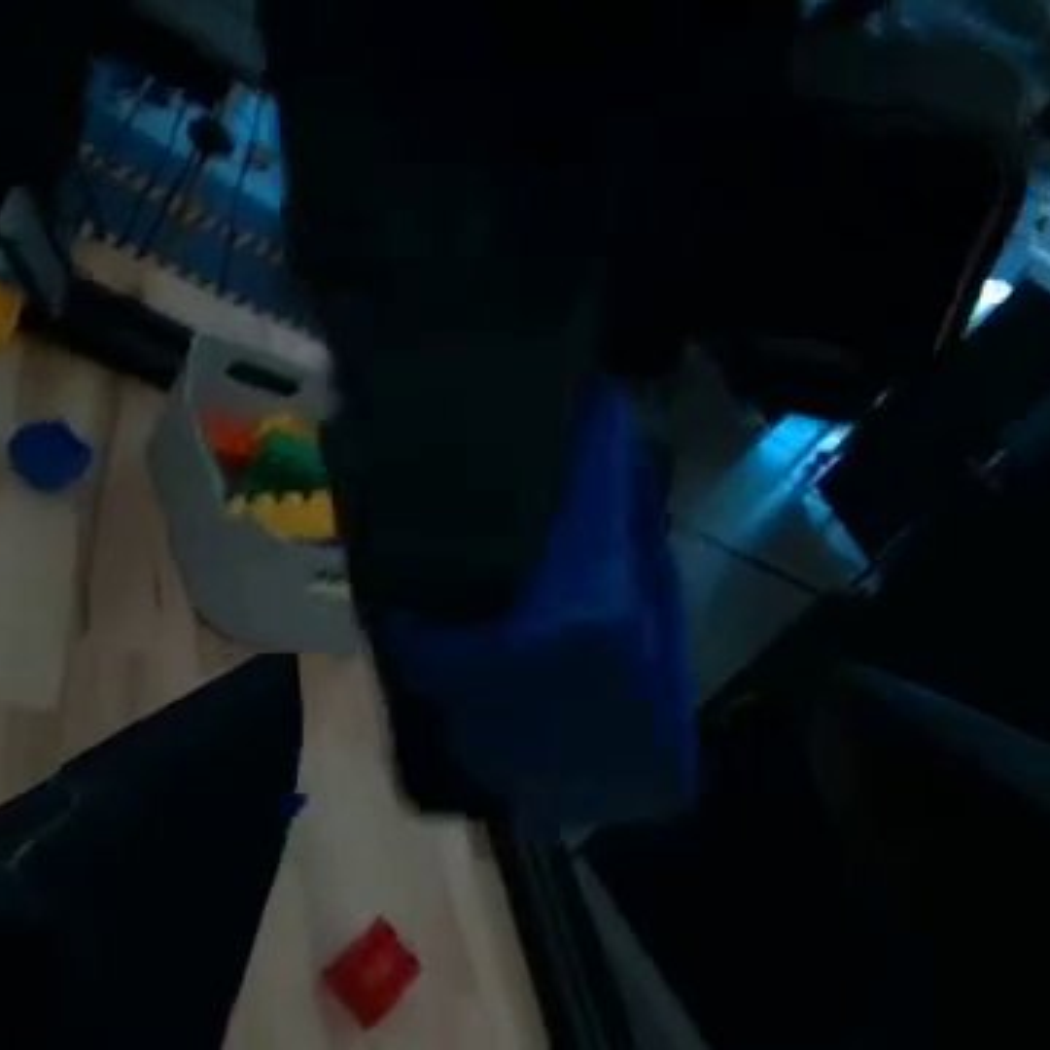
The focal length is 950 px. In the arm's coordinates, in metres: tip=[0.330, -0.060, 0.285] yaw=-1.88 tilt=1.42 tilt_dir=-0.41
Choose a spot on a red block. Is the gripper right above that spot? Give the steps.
Red block: at (371, 972)
Where the gripper would land: below the image
Gap right in the image ≈ 0.132 m
Gap up in the image ≈ 0.172 m
Image right, in the arm's axes = (cos(yaw), sin(yaw)) = (cos(-1.88), sin(-1.88)) = (-0.304, -0.953)
Image up, in the arm's axes = (-sin(yaw), cos(yaw)) = (0.953, -0.304)
Move = gap right · image right + gap up · image up = 0.132 · (-0.304, -0.953) + 0.172 · (0.953, -0.304) = (0.124, -0.178) m
Target = tip + move = (0.330, -0.060) + (0.124, -0.178) = (0.454, -0.238) m
Distance to move = √(0.124² + (-0.178)²) = 0.217 m
Lined up (within 0.02 m)? 0.217 ≥ 0.02, so no
